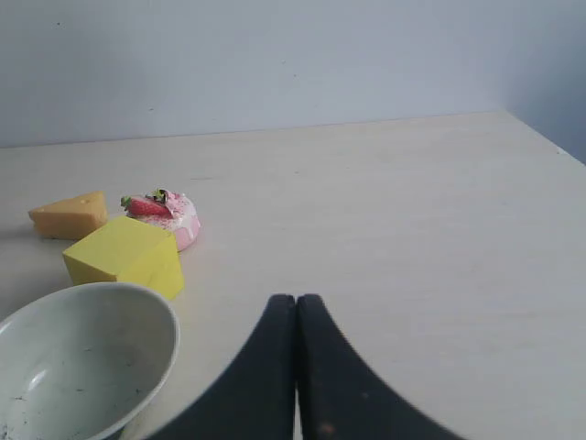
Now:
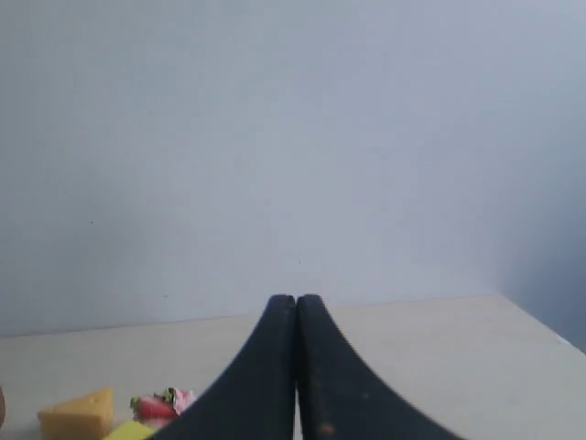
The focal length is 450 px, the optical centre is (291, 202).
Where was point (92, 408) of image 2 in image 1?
[84, 207]
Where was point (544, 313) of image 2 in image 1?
[545, 130]
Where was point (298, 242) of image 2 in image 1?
[293, 48]
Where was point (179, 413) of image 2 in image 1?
[171, 211]
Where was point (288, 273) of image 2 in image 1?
[282, 84]
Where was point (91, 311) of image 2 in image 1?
[73, 120]
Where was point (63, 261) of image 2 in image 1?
[33, 64]
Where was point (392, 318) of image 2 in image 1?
[389, 132]
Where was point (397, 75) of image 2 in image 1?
out of view
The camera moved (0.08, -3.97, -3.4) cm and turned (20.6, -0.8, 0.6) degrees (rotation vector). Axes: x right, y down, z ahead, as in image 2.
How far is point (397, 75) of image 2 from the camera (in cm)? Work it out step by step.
In image 1: out of view, so can't triangulate
Depth ≈ 63.7 cm
